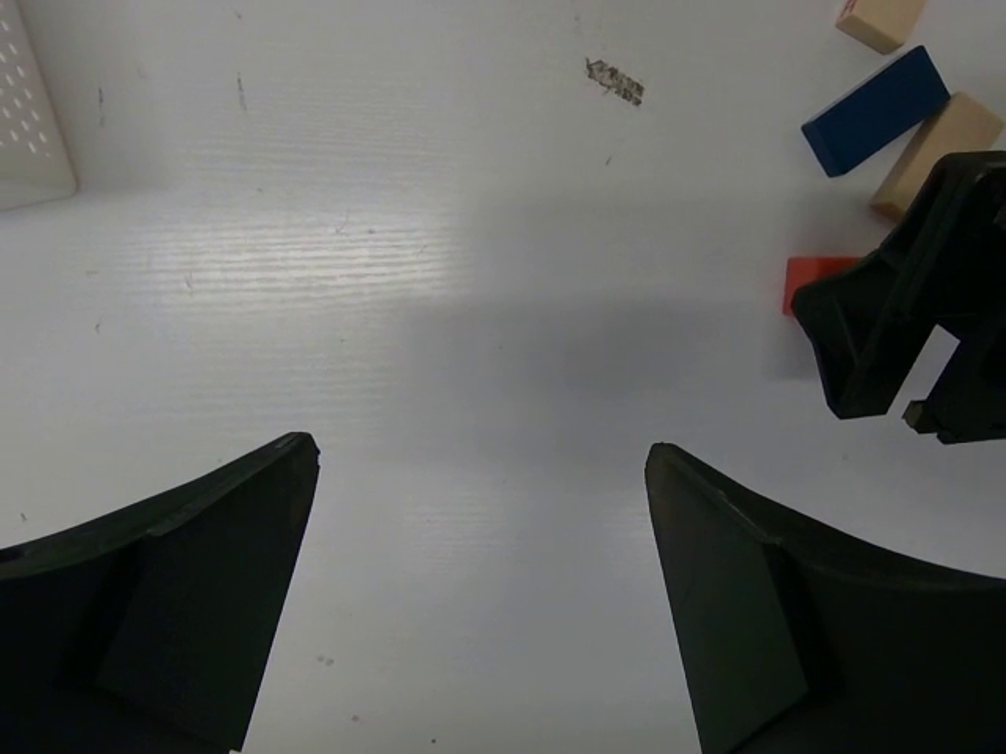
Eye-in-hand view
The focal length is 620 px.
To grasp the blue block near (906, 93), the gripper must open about 29 mm.
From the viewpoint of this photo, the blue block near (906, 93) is 286 mm away.
